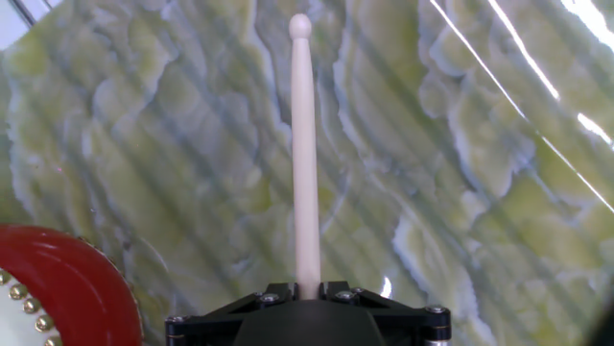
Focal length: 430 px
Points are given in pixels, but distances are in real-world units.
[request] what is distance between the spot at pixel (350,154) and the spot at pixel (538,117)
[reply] 14.1 centimeters
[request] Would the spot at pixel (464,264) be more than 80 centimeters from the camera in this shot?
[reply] no
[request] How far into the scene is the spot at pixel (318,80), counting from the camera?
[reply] 33.7 centimeters
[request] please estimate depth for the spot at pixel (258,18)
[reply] 33.9 centimeters
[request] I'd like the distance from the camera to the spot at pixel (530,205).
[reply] 32.7 centimeters
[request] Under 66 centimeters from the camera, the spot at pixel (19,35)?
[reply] yes
